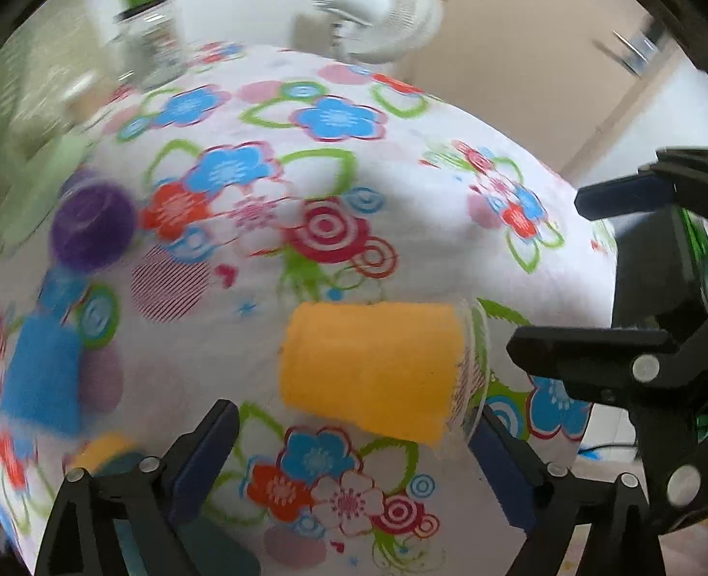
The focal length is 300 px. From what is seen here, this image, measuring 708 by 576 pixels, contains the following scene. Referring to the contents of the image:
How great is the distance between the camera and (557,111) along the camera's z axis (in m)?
0.787

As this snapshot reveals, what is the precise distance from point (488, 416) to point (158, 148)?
331mm

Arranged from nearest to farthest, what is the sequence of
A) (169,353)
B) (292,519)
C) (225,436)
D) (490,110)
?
(225,436) → (292,519) → (169,353) → (490,110)

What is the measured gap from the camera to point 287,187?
0.697ft

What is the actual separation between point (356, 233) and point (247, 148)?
12.8 centimetres

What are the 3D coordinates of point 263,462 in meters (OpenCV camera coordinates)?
(-0.052, 0.098, 0.142)

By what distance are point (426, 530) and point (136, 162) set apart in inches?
15.28

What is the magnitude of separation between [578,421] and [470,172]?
9.19 inches

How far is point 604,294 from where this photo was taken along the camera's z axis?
0.717 ft

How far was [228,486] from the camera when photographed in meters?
0.133

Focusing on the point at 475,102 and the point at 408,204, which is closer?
the point at 408,204

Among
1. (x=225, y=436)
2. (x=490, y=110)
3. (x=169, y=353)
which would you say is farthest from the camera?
(x=490, y=110)

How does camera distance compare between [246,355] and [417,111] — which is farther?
[417,111]

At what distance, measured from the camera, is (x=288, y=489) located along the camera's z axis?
0.137 metres

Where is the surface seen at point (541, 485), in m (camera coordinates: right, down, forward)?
(0.052, 0.052, 0.055)

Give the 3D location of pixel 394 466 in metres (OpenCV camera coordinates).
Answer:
(0.024, 0.103, 0.149)

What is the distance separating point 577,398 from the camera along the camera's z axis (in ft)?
0.194

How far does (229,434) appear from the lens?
9.6 cm

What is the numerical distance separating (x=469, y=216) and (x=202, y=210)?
20.7 cm

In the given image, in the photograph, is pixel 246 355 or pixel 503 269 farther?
pixel 503 269

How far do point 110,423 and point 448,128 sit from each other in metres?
0.388

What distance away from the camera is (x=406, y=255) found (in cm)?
20.1

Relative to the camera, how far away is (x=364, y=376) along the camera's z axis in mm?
110
